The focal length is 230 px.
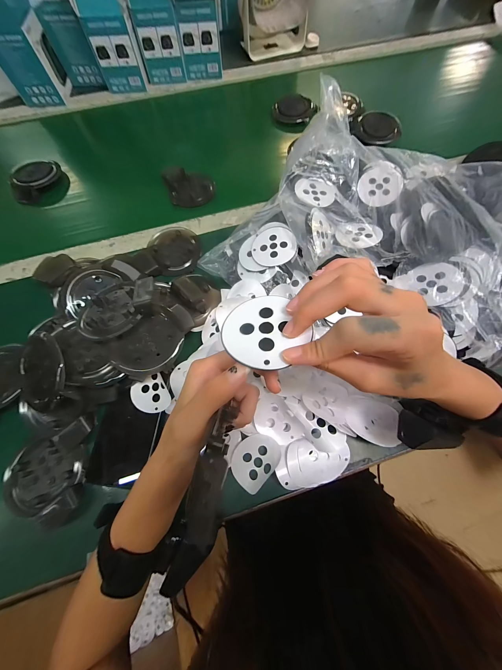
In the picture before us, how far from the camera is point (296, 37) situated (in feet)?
1.935

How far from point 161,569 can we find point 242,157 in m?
0.962

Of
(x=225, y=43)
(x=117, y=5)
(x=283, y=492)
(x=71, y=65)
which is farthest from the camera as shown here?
(x=225, y=43)

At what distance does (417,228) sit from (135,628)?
1.302m

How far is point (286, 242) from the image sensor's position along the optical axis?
0.315m

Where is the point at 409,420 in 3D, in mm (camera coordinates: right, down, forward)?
(156, 84, 227)

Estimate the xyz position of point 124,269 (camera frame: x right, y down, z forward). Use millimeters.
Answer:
(-182, -95, 332)

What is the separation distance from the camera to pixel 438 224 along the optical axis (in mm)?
301

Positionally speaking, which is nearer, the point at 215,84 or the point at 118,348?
the point at 118,348

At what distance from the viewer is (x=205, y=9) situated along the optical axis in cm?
45.7

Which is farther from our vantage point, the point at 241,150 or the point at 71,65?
the point at 241,150

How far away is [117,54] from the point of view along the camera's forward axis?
1.553 feet

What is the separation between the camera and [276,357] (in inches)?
5.84

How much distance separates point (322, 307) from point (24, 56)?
0.770 metres

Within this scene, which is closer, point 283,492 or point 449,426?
point 449,426

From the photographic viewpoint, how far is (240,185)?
820 millimetres

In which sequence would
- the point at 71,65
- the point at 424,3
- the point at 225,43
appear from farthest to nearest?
the point at 424,3, the point at 225,43, the point at 71,65

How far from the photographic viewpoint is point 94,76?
0.526 meters

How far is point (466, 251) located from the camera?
289mm

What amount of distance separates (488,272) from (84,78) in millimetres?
878

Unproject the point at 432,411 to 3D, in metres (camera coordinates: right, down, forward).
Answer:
(0.179, 0.076, 0.228)

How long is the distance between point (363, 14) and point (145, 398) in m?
1.147

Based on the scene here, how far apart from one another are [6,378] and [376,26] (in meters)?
1.199
